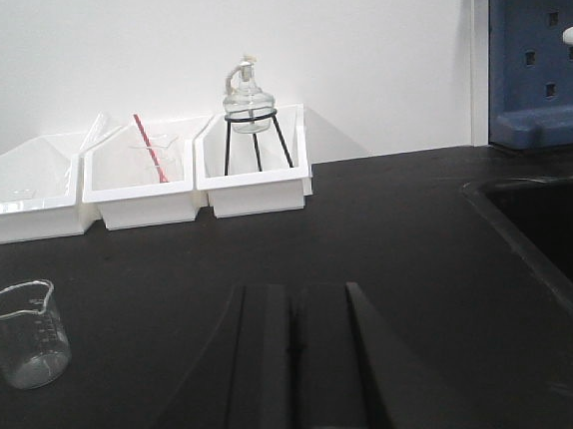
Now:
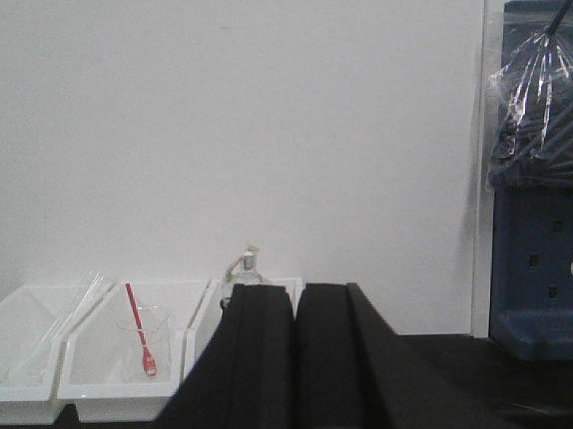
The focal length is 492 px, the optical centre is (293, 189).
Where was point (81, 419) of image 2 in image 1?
[108, 226]
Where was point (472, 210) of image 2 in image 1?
[467, 14]
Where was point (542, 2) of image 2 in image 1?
out of view
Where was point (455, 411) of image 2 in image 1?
on the gripper
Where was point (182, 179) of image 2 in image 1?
[174, 10]
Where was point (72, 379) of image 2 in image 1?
[94, 187]
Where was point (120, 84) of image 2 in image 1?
out of view
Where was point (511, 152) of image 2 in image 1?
out of view
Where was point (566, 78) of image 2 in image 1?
out of view
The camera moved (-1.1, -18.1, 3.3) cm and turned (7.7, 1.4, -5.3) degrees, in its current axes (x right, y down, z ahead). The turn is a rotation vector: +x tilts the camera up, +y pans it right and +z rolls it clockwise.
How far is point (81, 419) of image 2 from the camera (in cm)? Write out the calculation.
Same point in image 1: (108, 226)
Lens distortion: small
With the camera's turn undone = (108, 226) rotated by (-7.7, -1.4, 5.3) degrees = (85, 276)
Parallax in y = 276 - 419 = -143 px
Pixels from centre = 276 - 189 = 87 px
Depth = (focal length * move down - pixels from centre * move ahead) / parallax = (492 * (-18.1) - 87 * 3.3) / (-143) = (-8905.2 - 287.1) / (-143) = -9192.3 / (-143) = 64.3 cm
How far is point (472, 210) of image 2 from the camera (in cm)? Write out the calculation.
Same point in image 1: (467, 14)
Lens distortion: small
With the camera's turn undone = (467, 14) rotated by (-7.7, -1.4, 5.3) degrees = (460, 102)
Parallax in y = 102 - 210 = -108 px
Pixels from centre = 102 - 189 = -87 px
Depth = (focal length * move down - pixels from centre * move ahead) / parallax = (492 * (-18.1) - (-87) * 3.3) / (-108) = (-8905.2 - (-287.1)) / (-108) = -8618.1 / (-108) = 79.8 cm
